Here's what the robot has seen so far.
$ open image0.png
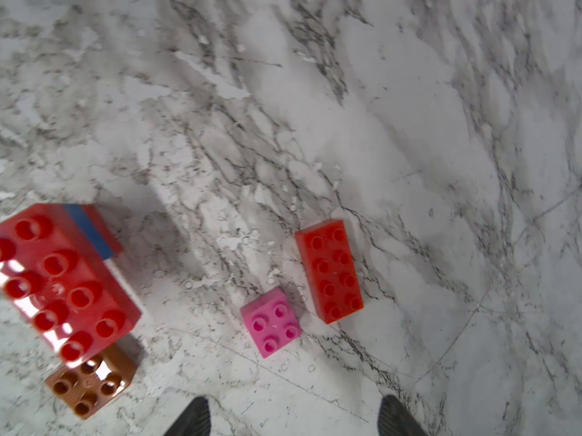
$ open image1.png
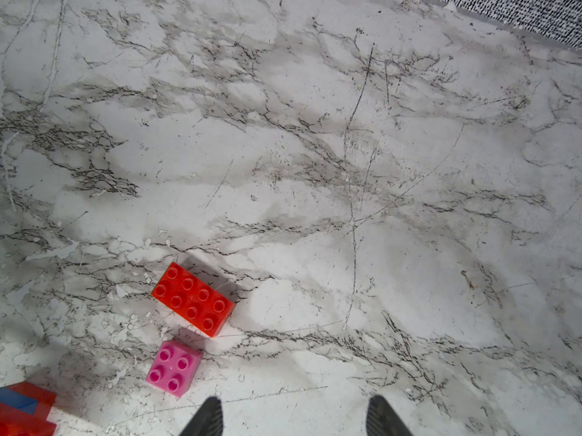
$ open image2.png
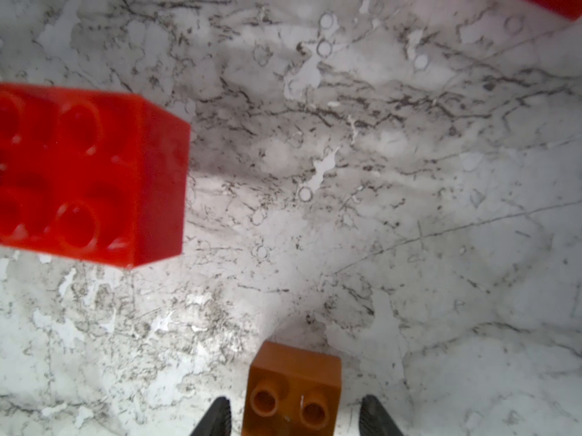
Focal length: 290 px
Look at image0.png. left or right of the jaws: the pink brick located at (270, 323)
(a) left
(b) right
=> (a)
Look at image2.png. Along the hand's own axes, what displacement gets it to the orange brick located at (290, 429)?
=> 0.3 centimeters left; 0.5 centimeters down; 0.1 centimeters back
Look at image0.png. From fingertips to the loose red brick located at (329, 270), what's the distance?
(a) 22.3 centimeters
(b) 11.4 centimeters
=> (b)
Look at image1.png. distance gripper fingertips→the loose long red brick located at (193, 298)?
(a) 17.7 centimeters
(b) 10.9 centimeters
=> (a)
